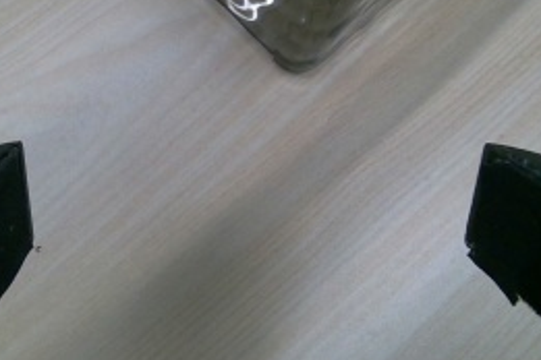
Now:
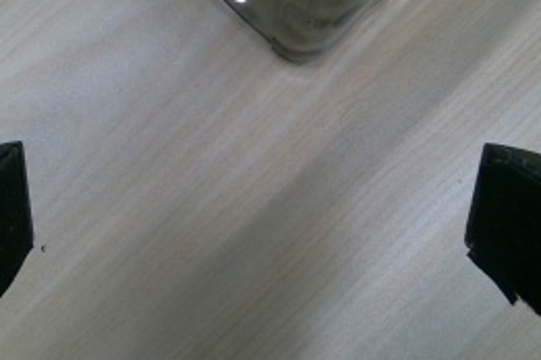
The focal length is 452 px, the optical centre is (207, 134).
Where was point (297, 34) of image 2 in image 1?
[297, 46]
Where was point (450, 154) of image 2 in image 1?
[420, 155]
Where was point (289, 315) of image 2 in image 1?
[279, 283]
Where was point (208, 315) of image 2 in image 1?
[210, 280]
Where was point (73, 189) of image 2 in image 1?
[99, 167]
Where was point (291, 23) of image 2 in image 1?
[291, 36]
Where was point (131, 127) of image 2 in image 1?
[152, 117]
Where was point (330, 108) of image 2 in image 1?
[321, 111]
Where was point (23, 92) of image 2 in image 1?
[61, 83]
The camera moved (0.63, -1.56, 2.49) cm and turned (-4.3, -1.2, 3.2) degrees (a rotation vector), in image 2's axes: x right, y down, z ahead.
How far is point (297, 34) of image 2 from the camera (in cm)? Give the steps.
Match in image 1: (297, 46)
Lens distortion: small
With the camera's turn undone = (297, 46) rotated by (4.3, 1.2, -3.2) degrees = (302, 4)
Shift in y = 4 - 34 = -30 px
Pixels from centre = 4 - 134 = -130 px
Depth = (focal length · move down - pixels from centre · move ahead) / shift = (452 · (-1.56) - (-130) · 2.49) / (-30) = (-705.12 - (-323.7)) / (-30) = -381.42 / (-30) = 12.7 cm
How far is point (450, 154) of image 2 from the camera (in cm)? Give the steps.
Match in image 1: (420, 155)
Lens distortion: small
With the camera's turn undone = (420, 155) rotated by (4.3, 1.2, -3.2) degrees = (432, 109)
Shift in y = 109 - 154 = -45 px
Pixels from centre = 109 - 134 = -25 px
Depth = (focal length · move down - pixels from centre · move ahead) / shift = (452 · (-1.56) - (-25) · 2.49) / (-45) = (-705.12 - (-62.25)) / (-45) = -642.87 / (-45) = 14.3 cm
